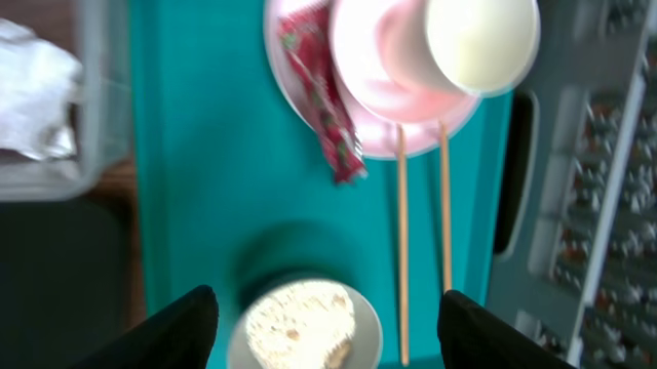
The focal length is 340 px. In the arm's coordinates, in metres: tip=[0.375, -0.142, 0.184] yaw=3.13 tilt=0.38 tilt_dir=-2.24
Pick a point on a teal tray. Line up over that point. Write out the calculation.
Teal tray: at (249, 216)
Spot straight below the gripper: (275, 190)
Offset right in the picture ~ -0.021 m
Offset up in the picture ~ -0.020 m
Picture right, in the arm's axes = (cos(yaw), sin(yaw)) = (cos(3.13), sin(3.13)) = (-1.000, 0.012)
Picture up, in the arm's axes = (-sin(yaw), cos(yaw)) = (-0.012, -1.000)
Move = offset right * picture right + offset up * picture up = -0.021 * (-1.000, 0.012) + (-0.020) * (-0.012, -1.000) = (0.021, 0.020) m
Goal = tip + move = (0.375, -0.142) + (0.021, 0.020) = (0.396, -0.122) m
Length of the move = sqrt(0.021**2 + 0.020**2) = 0.029 m
Lined up before moving (within 0.02 m)? 0.029 >= 0.02, so no
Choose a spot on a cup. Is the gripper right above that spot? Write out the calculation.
Cup: at (459, 45)
Spot straight below the gripper: (275, 190)
Offset right in the picture ~ 0.099 m
Offset up in the picture ~ 0.098 m
Picture right, in the arm's axes = (cos(yaw), sin(yaw)) = (cos(3.13), sin(3.13)) = (-1.000, 0.012)
Picture up, in the arm's axes = (-sin(yaw), cos(yaw)) = (-0.012, -1.000)
Move = offset right * picture right + offset up * picture up = 0.099 * (-1.000, 0.012) + 0.098 * (-0.012, -1.000) = (-0.100, -0.097) m
Goal = tip + move = (0.375, -0.142) + (-0.100, -0.097) = (0.275, -0.239) m
Length of the move = sqrt((-0.100)**2 + (-0.097)**2) = 0.139 m
Lined up (within 0.02 m)? 0.139 >= 0.02, so no
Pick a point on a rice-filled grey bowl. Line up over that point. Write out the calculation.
Rice-filled grey bowl: at (373, 337)
Spot straight below the gripper: (275, 190)
Offset right in the picture ~ 0.075 m
Offset up in the picture ~ -0.120 m
Picture right, in the arm's axes = (cos(yaw), sin(yaw)) = (cos(3.13), sin(3.13)) = (-1.000, 0.012)
Picture up, in the arm's axes = (-sin(yaw), cos(yaw)) = (-0.012, -1.000)
Move = offset right * picture right + offset up * picture up = 0.075 * (-1.000, 0.012) + (-0.120) * (-0.012, -1.000) = (-0.074, 0.121) m
Goal = tip + move = (0.375, -0.142) + (-0.074, 0.121) = (0.301, -0.021) m
Length of the move = sqrt((-0.074)**2 + 0.121**2) = 0.142 m
Lined up before moving (within 0.02 m)? 0.142 >= 0.02, so no
